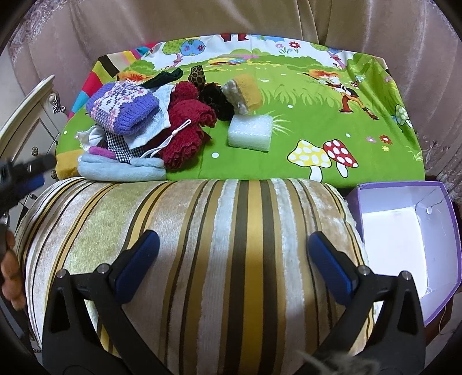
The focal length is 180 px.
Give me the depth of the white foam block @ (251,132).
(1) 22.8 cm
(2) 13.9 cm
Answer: 1
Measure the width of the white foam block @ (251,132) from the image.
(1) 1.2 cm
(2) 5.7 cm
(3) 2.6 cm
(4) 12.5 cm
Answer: 2
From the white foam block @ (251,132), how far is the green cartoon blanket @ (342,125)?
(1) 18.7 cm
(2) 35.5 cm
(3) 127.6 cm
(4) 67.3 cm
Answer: 1
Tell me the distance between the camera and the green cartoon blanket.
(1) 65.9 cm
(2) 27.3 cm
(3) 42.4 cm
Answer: 2
